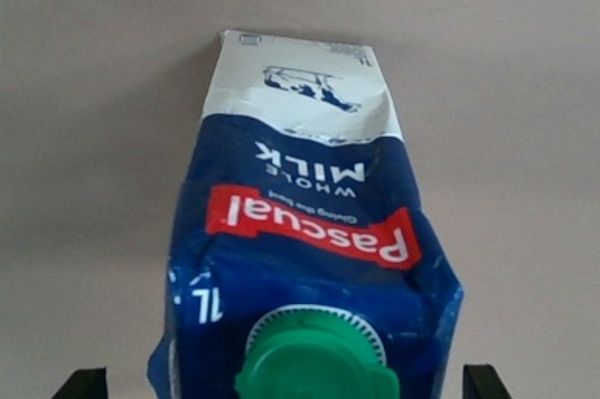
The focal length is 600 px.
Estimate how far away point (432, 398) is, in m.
0.142
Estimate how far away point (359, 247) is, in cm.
15.3
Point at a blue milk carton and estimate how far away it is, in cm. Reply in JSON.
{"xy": [299, 360], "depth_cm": 12.7}
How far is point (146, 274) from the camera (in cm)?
35.0
